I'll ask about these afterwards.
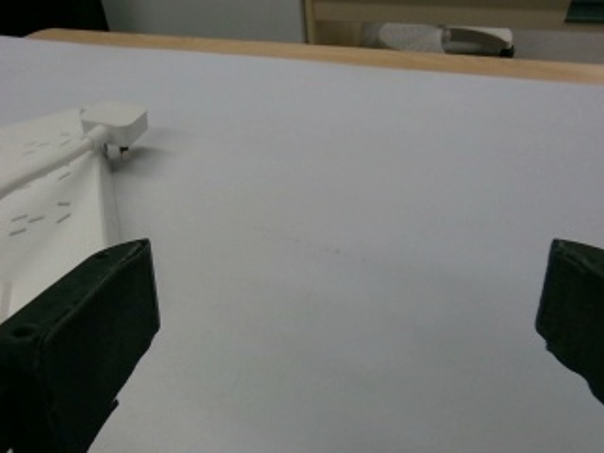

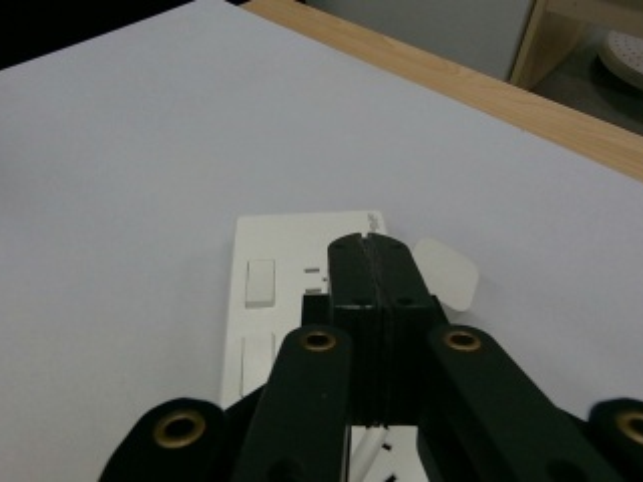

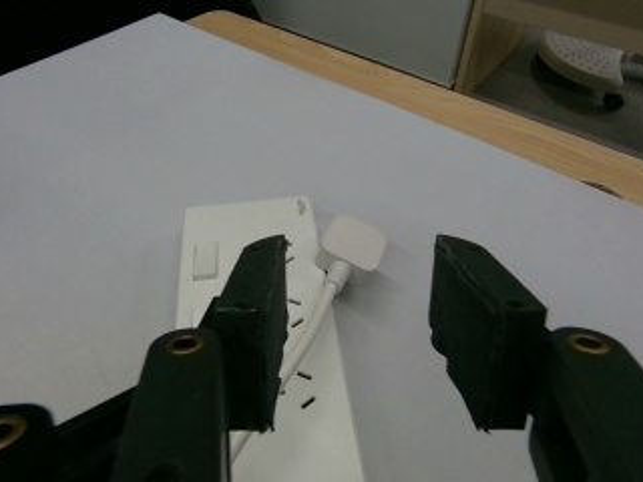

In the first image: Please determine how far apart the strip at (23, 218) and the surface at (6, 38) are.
Around 49.2 cm.
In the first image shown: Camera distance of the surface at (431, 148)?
Around 28.2 cm.
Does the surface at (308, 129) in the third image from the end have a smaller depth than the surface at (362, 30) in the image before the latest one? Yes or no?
Yes.
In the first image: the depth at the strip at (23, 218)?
Around 22.5 cm.
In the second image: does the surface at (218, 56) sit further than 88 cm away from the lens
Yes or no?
No.
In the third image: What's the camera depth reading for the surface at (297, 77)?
Around 46.0 cm.
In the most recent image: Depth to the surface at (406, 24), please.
Around 139.4 cm.
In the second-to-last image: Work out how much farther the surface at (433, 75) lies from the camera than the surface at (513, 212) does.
Around 15.5 cm.
